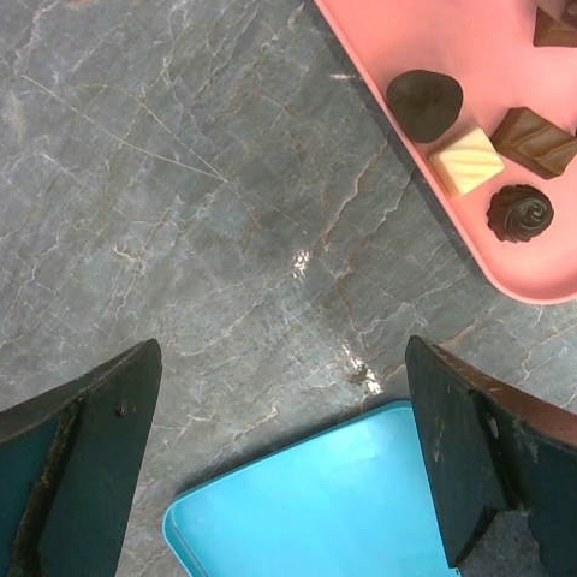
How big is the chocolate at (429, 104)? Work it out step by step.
True size: about 3.1 cm
Opposite edges: (409, 71), (445, 131)
Size in the image = sqrt((445 - 409)^2 + (131 - 71)^2) = 70 px
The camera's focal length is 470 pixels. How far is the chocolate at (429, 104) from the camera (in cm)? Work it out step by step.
Distance = focal length * true size / size in the image = 470 * 3.1 / 70 = 20.8 cm
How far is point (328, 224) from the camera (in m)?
0.251
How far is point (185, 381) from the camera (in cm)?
28.3
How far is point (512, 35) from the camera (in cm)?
21.8
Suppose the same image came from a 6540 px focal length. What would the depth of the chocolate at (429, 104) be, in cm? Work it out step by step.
Distance = focal length * true size / size in the image = 6540 * 3.1 / 70 = 289.6 cm
